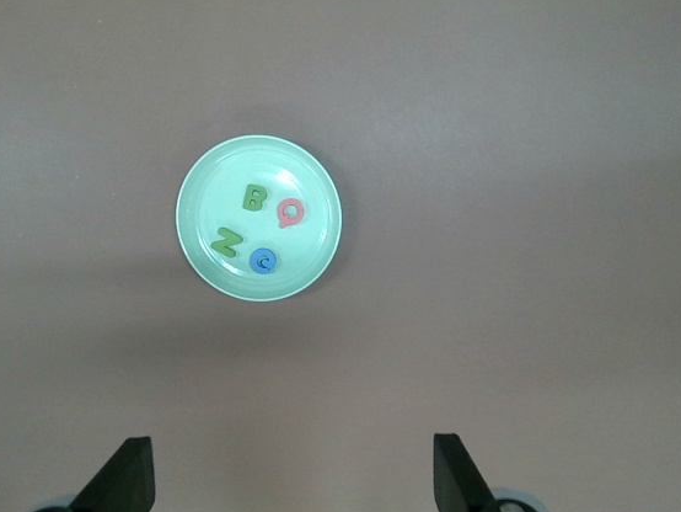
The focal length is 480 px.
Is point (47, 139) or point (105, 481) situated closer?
point (105, 481)

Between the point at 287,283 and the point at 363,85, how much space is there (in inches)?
10.09

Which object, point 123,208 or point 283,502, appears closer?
point 123,208

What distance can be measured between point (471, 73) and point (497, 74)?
3.1cm

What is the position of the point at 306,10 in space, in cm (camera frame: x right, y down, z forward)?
(-4.0, -28.7, 56.1)

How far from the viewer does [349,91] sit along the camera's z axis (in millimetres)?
575

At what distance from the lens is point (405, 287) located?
610 mm

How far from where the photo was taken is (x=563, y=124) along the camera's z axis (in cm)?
58.7

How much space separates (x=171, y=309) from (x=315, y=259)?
0.199 meters

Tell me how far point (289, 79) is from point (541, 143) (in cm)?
31.5

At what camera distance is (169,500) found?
2.113 ft

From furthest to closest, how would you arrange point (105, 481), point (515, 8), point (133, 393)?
point (133, 393) → point (515, 8) → point (105, 481)

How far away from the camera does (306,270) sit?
59.1 centimetres

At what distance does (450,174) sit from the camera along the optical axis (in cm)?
59.2

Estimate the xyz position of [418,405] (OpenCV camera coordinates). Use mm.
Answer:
(104, 200, 634)

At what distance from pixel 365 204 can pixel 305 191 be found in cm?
7.6

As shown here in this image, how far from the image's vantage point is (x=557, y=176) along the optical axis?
59.6 cm

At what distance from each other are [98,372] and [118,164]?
0.900 ft

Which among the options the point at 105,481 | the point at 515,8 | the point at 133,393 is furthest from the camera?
the point at 133,393

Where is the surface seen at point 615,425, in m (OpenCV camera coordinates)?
(0.373, 0.230, 0.646)

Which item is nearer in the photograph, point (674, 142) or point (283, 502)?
point (674, 142)

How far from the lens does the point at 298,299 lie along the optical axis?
0.609 meters

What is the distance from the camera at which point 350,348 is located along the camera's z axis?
620 mm
